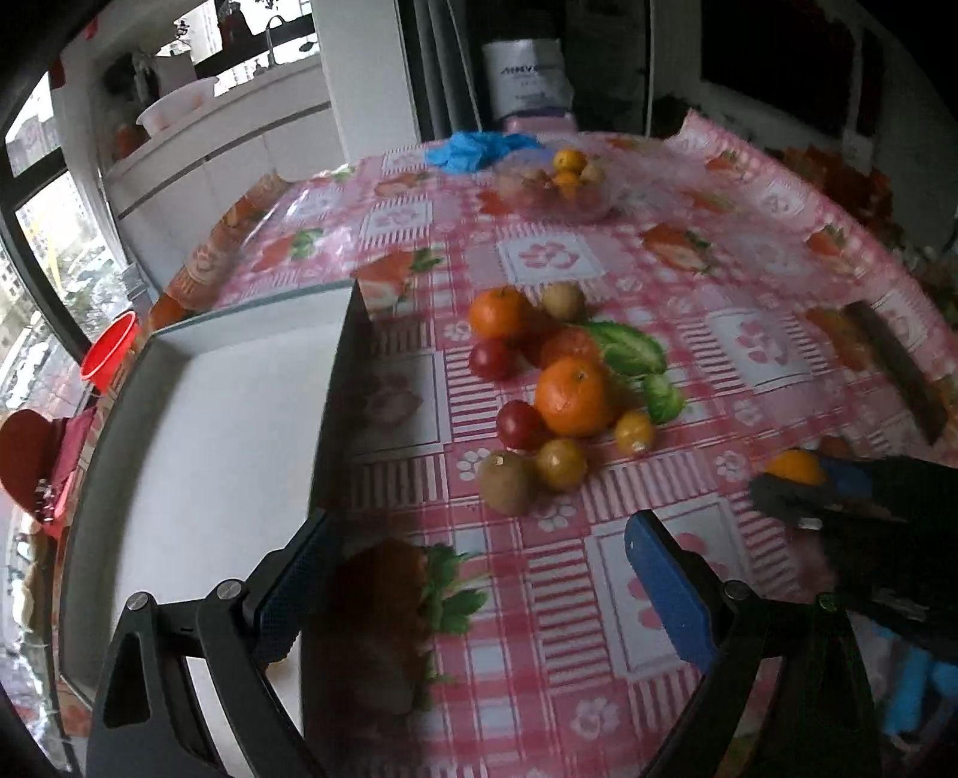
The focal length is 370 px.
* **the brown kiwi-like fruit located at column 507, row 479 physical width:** 24 mm
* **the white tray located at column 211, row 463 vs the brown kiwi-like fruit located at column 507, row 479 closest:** the brown kiwi-like fruit
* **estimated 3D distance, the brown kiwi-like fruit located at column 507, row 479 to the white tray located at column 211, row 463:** 182 mm
